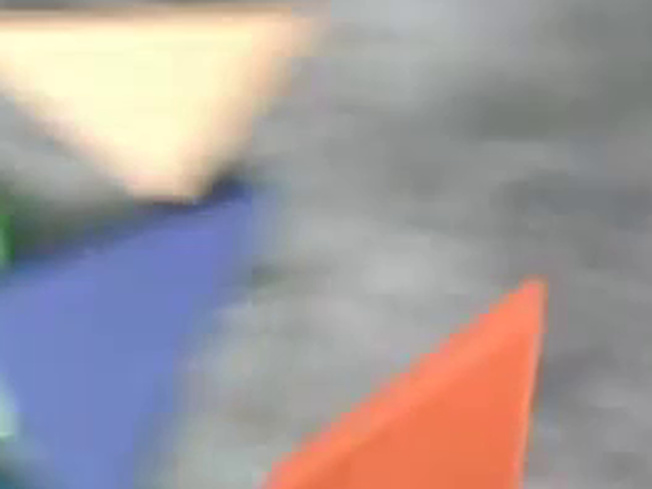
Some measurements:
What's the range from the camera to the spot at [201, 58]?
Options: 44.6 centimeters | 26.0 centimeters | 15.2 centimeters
15.2 centimeters
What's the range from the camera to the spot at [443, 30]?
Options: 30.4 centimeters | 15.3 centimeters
15.3 centimeters
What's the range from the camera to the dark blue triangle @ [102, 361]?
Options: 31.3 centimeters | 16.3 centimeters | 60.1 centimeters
16.3 centimeters
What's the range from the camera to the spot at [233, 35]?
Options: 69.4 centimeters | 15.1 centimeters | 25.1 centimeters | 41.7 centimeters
15.1 centimeters
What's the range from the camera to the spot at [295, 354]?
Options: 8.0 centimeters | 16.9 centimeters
16.9 centimeters
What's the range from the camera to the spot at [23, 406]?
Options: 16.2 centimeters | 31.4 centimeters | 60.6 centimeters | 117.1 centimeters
16.2 centimeters
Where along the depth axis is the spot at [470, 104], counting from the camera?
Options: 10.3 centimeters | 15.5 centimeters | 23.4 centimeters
15.5 centimeters
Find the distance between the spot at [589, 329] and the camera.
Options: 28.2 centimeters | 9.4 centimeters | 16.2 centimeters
16.2 centimeters
